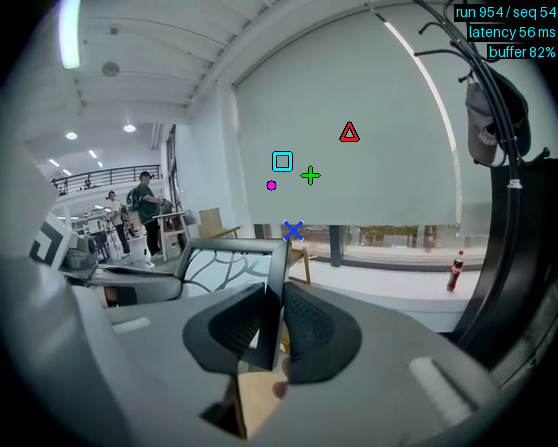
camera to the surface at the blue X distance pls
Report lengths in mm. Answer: 1288 mm
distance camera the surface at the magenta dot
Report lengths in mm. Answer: 1138 mm
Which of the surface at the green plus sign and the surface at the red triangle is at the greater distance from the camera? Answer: the surface at the green plus sign
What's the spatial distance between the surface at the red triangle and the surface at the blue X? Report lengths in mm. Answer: 943 mm
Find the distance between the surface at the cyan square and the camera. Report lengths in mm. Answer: 1012 mm
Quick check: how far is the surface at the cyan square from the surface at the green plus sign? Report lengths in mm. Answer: 271 mm
